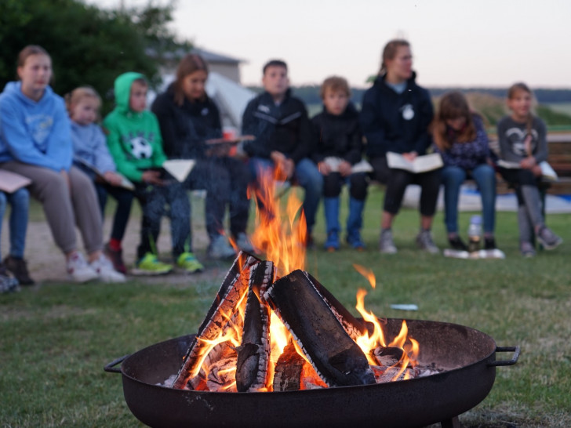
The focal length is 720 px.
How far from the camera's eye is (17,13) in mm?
15148

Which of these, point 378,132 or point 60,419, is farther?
point 378,132

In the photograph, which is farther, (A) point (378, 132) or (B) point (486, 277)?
(A) point (378, 132)

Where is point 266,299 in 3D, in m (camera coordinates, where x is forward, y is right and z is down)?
(2.40, -0.06, 0.28)

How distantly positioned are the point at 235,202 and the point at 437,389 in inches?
206

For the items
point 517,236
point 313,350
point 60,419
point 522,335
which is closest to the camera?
point 313,350

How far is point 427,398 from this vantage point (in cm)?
208

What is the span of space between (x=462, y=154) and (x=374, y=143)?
36.3 inches

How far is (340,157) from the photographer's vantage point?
787cm

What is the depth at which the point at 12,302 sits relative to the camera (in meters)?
5.14

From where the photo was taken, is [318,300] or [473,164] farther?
[473,164]

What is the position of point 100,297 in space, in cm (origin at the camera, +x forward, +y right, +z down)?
(525, -136, 61)

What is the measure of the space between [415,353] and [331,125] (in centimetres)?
530

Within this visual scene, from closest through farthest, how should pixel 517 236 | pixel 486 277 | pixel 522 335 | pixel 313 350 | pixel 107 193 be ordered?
pixel 313 350
pixel 522 335
pixel 486 277
pixel 107 193
pixel 517 236

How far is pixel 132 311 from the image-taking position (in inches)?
190

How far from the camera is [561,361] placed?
3.43 metres

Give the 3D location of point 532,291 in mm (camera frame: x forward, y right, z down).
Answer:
(5035, 1727, 546)

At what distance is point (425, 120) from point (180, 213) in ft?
9.37

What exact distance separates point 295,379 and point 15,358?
6.97ft

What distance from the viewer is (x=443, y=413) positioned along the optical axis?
2.14 m

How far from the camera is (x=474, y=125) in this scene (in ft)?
25.4

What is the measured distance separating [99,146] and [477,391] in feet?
17.2

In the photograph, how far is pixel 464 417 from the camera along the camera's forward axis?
2.86 metres
